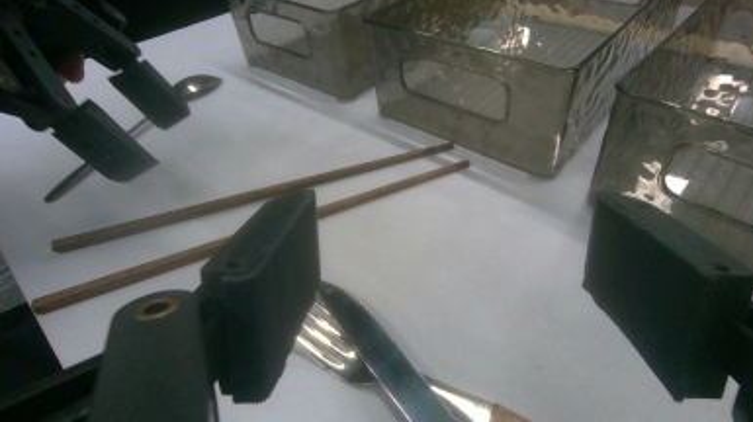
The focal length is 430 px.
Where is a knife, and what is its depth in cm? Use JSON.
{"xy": [403, 385], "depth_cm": 16.7}
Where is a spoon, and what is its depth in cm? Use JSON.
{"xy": [194, 84], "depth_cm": 39.2}
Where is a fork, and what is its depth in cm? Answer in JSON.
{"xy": [323, 342], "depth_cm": 19.4}
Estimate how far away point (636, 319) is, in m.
0.084
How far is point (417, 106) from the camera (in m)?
0.304
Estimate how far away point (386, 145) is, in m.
0.309
